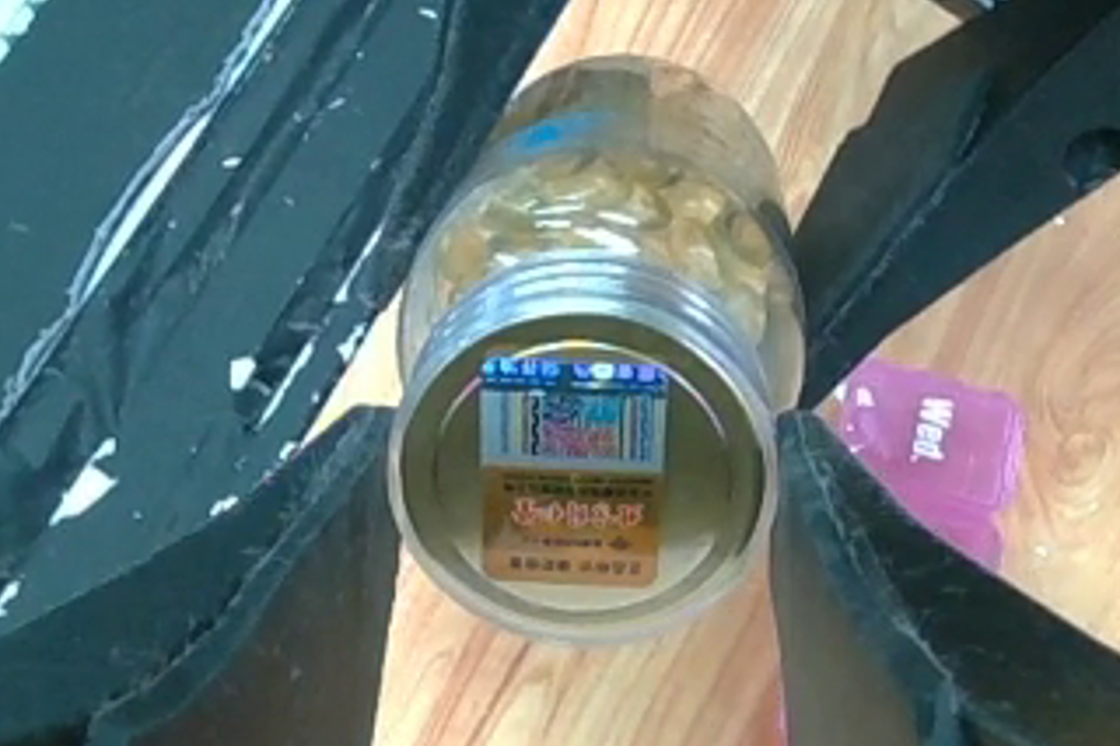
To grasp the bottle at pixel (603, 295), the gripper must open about 0.049 m.
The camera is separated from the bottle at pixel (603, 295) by 0.136 m.
